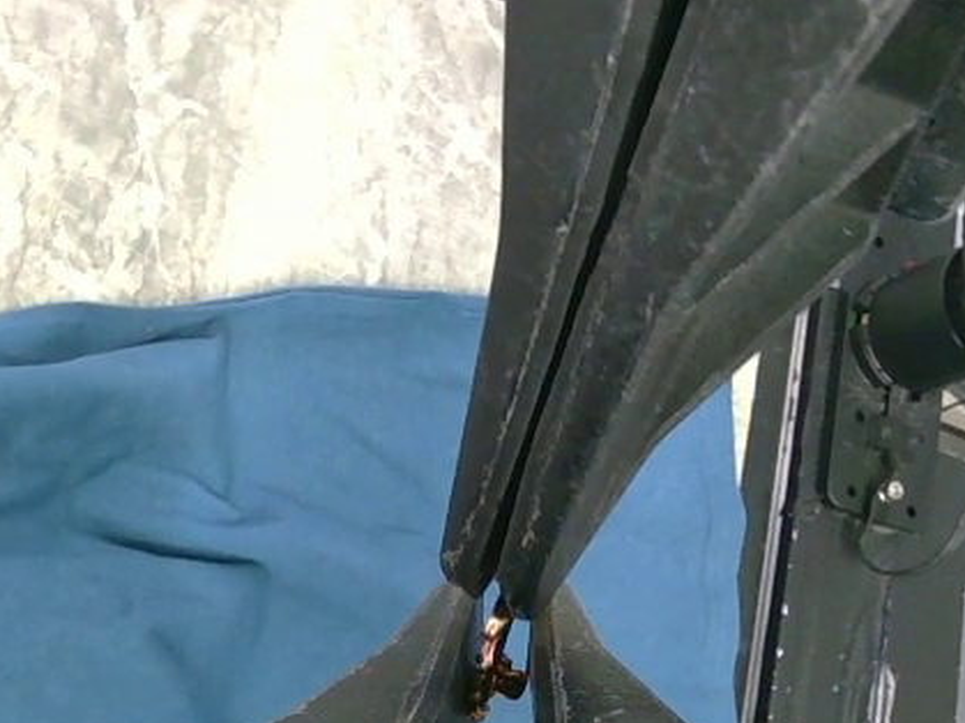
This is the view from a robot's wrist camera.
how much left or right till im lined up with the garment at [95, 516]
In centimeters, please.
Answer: Left 14.6 cm.
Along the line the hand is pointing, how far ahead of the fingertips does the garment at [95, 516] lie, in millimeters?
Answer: 99 mm.
